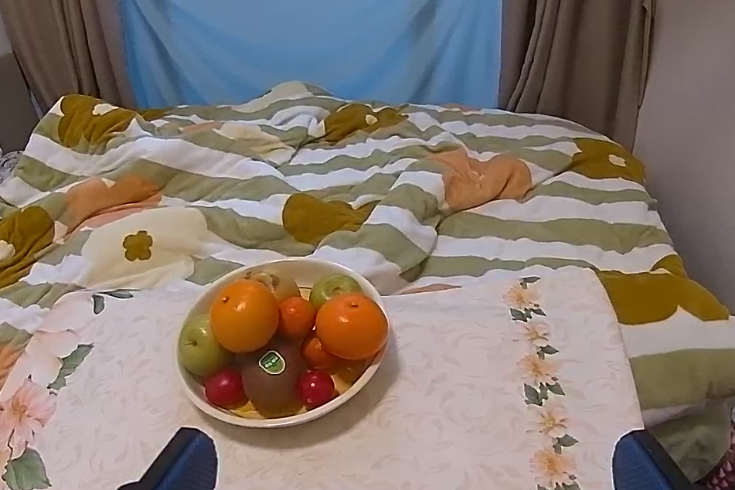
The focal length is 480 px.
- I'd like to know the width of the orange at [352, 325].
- 58mm
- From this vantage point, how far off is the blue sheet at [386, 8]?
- 1317mm
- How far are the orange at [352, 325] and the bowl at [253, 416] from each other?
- 116mm
